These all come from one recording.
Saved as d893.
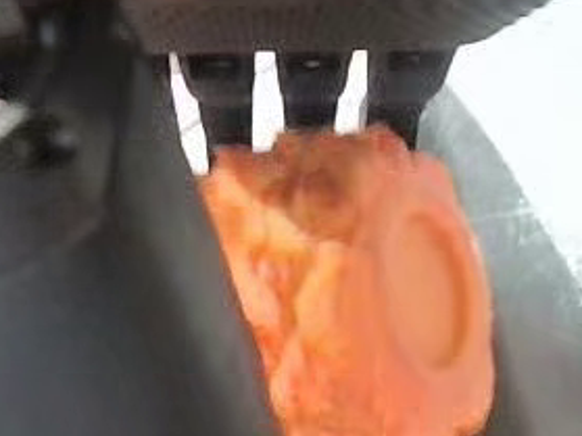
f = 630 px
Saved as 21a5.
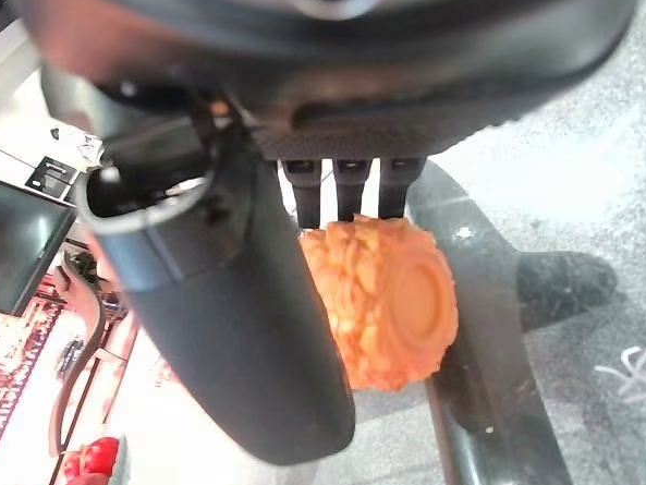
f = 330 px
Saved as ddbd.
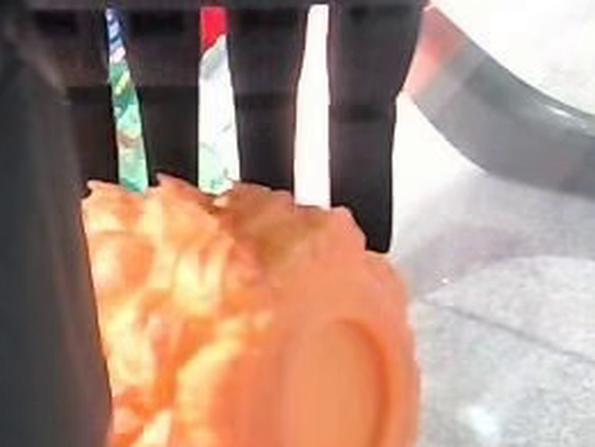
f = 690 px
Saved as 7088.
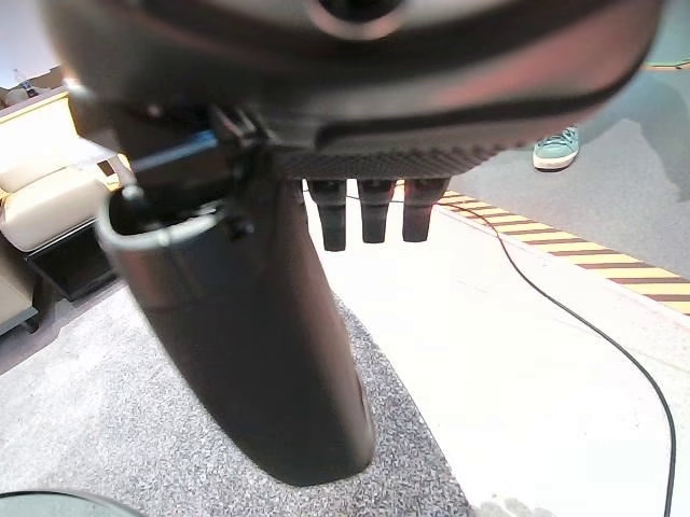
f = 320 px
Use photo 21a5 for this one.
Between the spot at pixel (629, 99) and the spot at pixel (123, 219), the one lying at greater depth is the spot at pixel (629, 99).
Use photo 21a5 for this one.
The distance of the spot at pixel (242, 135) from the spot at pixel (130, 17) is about twenty millimetres.
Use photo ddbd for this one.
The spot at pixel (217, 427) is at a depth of one hundred millimetres.
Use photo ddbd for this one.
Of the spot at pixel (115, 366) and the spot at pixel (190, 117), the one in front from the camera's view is the spot at pixel (115, 366).
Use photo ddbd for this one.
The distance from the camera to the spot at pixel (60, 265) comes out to fifty-six millimetres.
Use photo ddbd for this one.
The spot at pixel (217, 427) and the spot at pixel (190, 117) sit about sixty-eight millimetres from each other.
